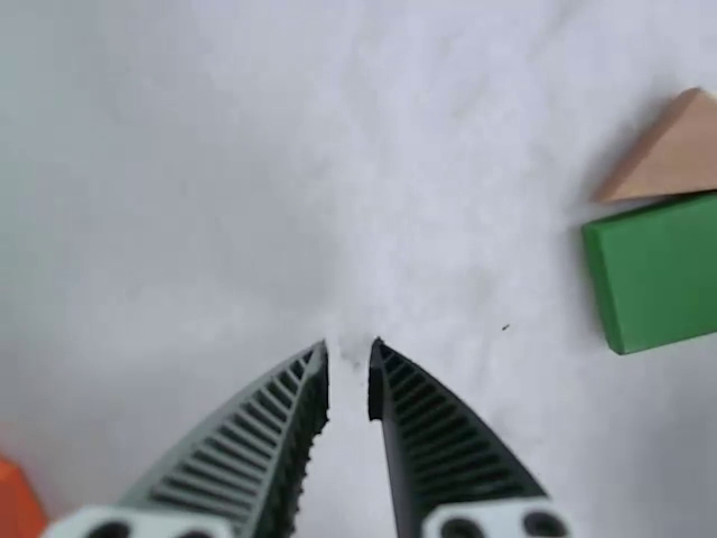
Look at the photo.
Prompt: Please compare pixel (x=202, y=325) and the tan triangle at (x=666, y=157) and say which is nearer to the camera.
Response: the tan triangle at (x=666, y=157)

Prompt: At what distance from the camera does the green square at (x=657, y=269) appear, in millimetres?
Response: 122 millimetres

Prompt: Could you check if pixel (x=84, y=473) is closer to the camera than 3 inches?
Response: no

